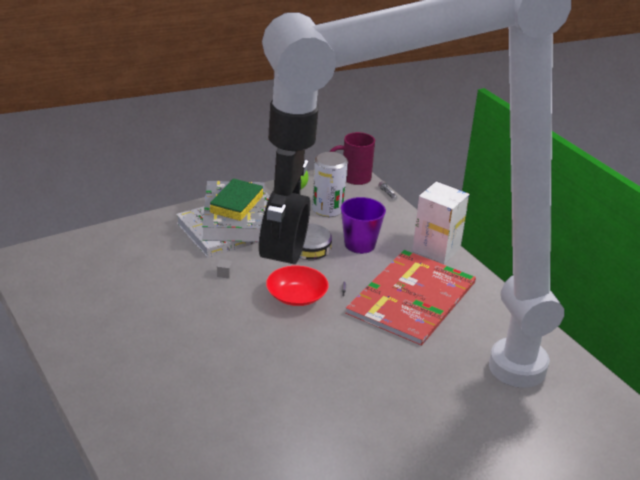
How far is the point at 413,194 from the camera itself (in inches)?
150.51

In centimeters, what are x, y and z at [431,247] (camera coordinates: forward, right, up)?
(190.0, 21.7, -1.5)

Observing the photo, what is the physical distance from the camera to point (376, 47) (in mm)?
1205

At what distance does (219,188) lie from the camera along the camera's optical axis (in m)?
1.986

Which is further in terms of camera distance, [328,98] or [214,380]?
[328,98]

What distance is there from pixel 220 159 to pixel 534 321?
8.460 feet

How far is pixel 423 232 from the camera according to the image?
1895 mm

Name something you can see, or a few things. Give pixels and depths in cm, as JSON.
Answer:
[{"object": "sponge", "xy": [236, 199], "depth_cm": 190.7}]

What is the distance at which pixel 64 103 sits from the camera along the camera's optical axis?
427.8cm

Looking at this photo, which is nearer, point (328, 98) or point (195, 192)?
point (195, 192)

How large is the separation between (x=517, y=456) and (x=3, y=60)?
3.231m

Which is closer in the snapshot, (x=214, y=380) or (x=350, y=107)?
(x=214, y=380)

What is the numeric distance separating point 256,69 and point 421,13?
341.6 cm

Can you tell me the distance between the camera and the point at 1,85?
13.530 feet

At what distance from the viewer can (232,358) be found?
5.382 ft

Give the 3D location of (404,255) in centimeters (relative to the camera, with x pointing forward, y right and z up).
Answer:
(189.5, 16.4, -3.0)

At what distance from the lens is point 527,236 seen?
57.55 inches

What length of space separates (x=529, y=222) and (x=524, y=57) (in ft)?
0.885
